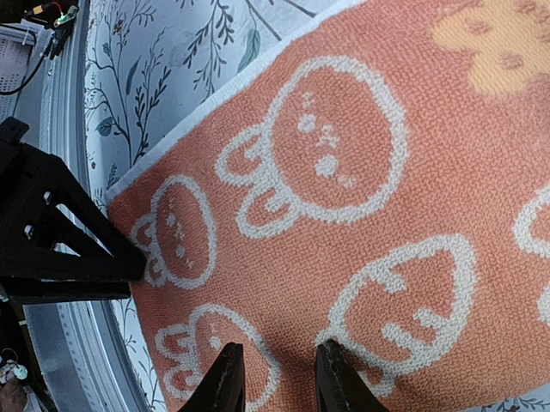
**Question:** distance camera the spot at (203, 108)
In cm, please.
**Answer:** approx. 12.1 cm

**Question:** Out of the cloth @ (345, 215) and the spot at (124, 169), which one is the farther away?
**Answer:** the spot at (124, 169)

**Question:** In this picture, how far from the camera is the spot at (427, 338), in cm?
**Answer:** approx. 6.6 cm

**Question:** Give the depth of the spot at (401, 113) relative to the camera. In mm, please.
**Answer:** approx. 74 mm

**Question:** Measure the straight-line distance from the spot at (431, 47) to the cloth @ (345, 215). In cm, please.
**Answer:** approx. 5.6 cm

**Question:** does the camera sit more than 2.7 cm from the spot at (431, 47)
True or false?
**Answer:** true

